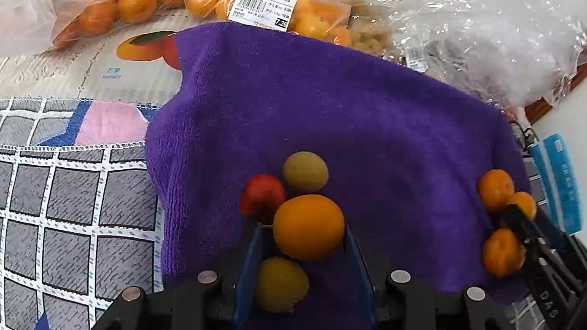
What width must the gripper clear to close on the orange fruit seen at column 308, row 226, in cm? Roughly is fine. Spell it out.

three centimetres

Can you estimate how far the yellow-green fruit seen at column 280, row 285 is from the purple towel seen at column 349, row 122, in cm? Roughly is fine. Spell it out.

thirteen centimetres

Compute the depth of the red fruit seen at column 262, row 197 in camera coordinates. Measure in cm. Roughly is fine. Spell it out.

twelve centimetres

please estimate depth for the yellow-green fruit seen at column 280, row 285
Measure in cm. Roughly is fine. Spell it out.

ten centimetres

